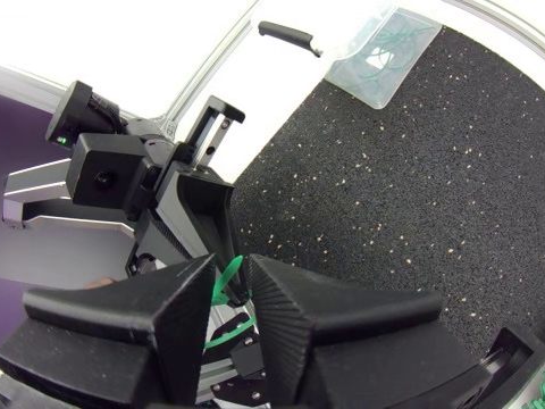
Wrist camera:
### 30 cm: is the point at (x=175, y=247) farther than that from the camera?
No.

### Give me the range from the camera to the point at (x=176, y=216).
14.1 cm.

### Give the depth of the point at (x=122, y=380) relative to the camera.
2.8 cm.

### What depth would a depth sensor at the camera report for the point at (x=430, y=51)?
30.9 cm.

